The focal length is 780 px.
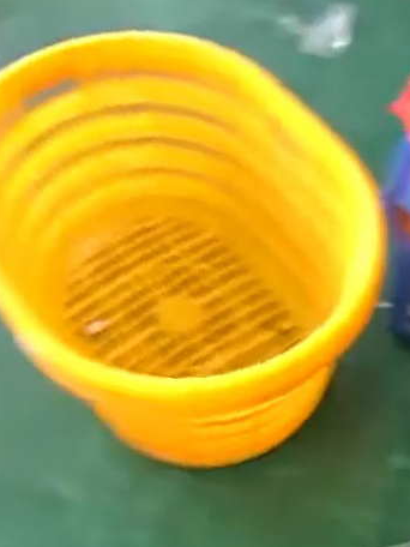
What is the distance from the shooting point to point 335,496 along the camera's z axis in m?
1.109

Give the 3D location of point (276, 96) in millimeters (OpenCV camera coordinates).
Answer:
(105, -249, 1160)

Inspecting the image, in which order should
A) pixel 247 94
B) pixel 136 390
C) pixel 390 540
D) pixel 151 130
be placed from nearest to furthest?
pixel 136 390, pixel 390 540, pixel 247 94, pixel 151 130

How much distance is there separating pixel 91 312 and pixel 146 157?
27.6 centimetres

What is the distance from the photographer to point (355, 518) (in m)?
1.089

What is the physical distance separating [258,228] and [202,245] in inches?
4.67

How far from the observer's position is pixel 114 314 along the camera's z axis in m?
1.275

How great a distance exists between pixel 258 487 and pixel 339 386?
0.203 meters

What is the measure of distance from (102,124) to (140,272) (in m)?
0.241

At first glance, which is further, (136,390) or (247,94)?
(247,94)

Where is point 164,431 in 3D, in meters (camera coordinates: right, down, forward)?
(-0.054, 0.208, 1.018)

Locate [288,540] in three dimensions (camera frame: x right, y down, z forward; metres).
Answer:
(0.116, 0.376, 1.052)

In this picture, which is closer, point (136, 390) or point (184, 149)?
point (136, 390)

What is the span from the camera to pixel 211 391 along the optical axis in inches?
35.84

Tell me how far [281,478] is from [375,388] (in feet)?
0.687

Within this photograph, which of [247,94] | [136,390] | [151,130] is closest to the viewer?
[136,390]

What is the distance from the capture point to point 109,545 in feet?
3.489

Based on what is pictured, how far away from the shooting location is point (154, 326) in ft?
4.092

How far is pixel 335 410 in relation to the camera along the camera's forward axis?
117.0 cm

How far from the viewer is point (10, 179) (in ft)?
4.470

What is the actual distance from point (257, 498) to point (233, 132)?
0.569m

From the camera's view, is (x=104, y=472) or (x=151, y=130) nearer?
(x=104, y=472)

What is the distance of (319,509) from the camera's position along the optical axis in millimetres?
1096
